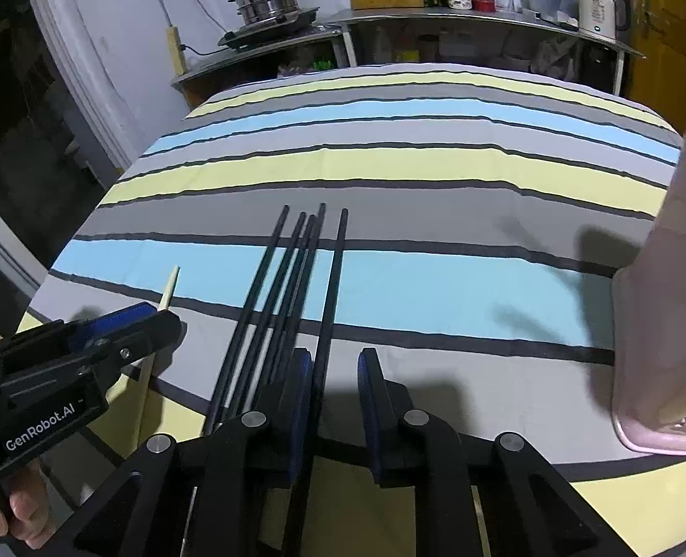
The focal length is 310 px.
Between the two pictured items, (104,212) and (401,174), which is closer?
(401,174)

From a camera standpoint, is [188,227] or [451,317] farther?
[188,227]

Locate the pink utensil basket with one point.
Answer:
(682, 265)

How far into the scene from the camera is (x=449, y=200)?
0.17 m

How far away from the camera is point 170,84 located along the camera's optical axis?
969 mm

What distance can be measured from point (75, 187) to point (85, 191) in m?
0.21

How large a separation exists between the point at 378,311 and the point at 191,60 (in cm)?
149.3

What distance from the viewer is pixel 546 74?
0.91m

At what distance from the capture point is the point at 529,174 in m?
0.18

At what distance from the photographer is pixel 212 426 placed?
0.399 feet

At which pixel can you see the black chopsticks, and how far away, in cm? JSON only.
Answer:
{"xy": [285, 285], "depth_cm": 16.2}

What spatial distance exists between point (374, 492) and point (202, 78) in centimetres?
151.3

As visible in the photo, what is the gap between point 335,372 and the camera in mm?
128

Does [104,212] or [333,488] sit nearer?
[333,488]

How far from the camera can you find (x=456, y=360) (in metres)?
0.12

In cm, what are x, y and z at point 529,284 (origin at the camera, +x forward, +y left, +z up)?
(13.2, -9.0, -0.3)

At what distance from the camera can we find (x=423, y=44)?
3.348 feet

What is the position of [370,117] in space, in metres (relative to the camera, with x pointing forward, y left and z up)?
(0.262, -0.026, 0.148)

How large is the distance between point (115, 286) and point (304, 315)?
16.5 cm
